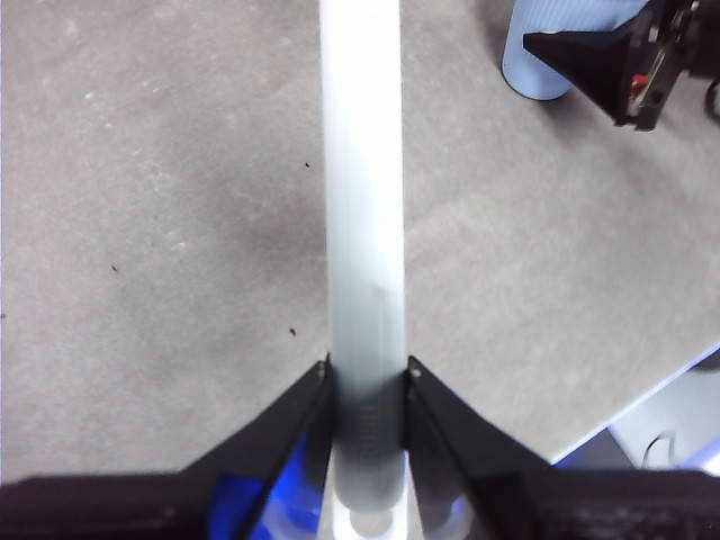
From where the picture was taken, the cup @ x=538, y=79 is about 0.377 m away.
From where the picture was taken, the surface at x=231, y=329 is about 0.332 m away.
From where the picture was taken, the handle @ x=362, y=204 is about 0.113 m away.
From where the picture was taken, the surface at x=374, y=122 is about 0.113 m away.
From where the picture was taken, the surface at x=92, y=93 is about 0.378 m away.
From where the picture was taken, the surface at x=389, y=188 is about 0.114 m away.
